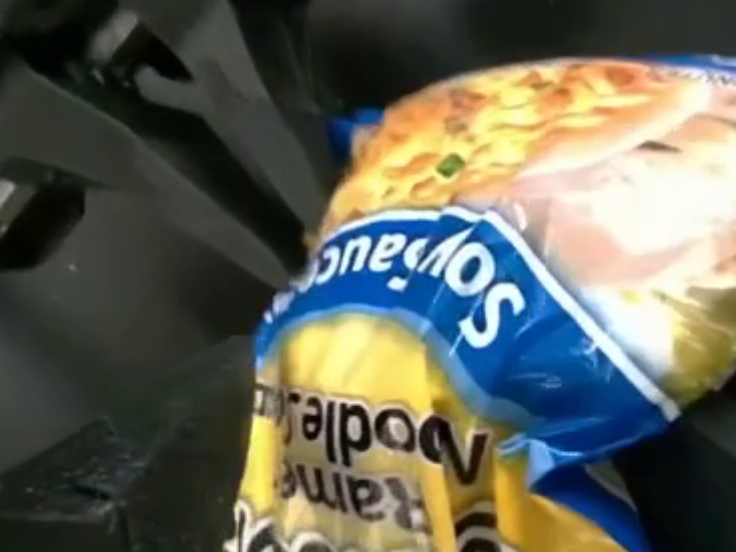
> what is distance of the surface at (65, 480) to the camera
6.2 cm
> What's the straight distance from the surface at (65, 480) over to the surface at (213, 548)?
3.1 cm
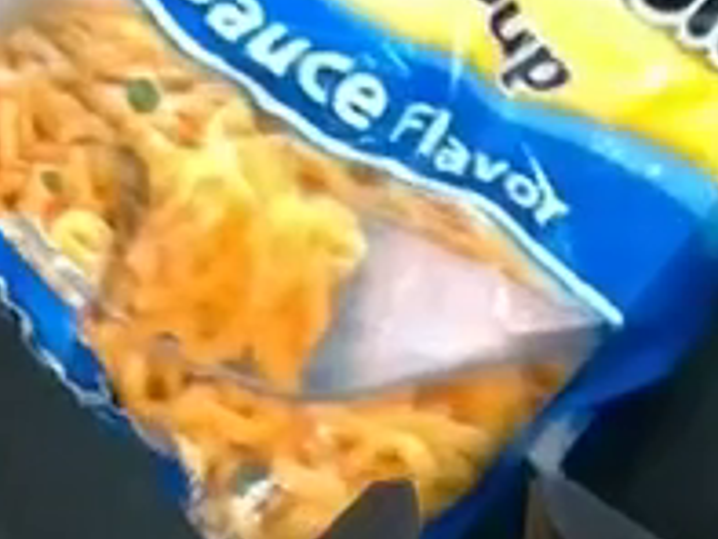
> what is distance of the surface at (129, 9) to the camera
15.9 cm
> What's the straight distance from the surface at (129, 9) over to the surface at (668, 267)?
7.7 cm
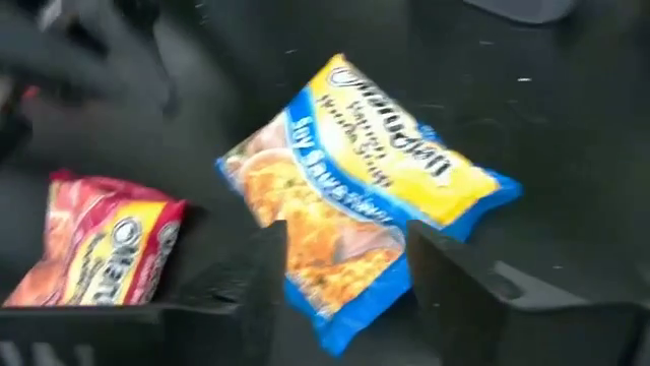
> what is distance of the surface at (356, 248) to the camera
16.1 cm
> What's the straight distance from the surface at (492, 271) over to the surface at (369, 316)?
9.1 cm
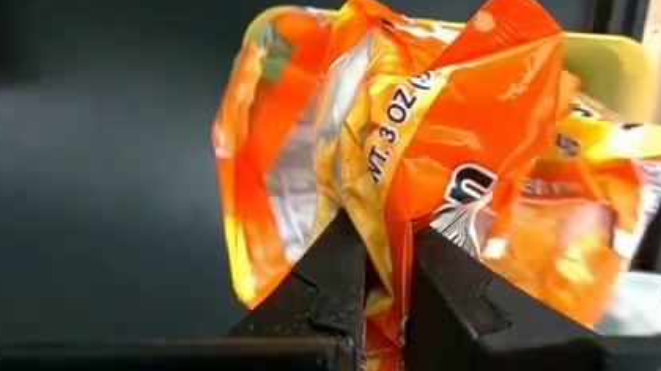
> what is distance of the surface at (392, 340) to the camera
9.5 cm
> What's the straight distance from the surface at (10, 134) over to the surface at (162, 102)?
9.9 cm
